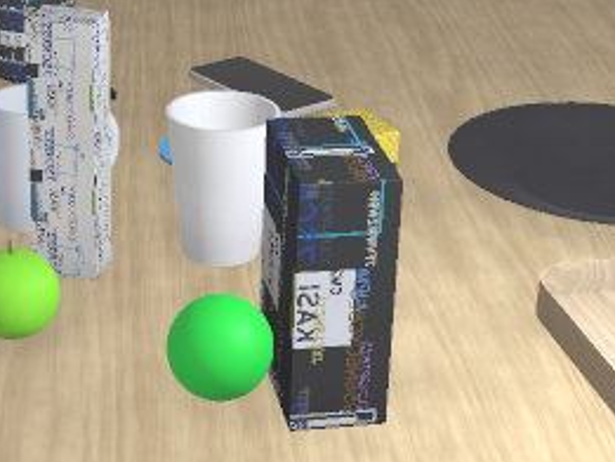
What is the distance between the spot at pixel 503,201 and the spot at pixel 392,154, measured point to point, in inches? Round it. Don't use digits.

four inches

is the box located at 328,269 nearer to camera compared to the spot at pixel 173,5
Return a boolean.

true

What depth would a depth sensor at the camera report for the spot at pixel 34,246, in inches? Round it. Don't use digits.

forty-five inches

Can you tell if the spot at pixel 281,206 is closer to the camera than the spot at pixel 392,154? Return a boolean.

true

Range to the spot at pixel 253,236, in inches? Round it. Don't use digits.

forty-six inches

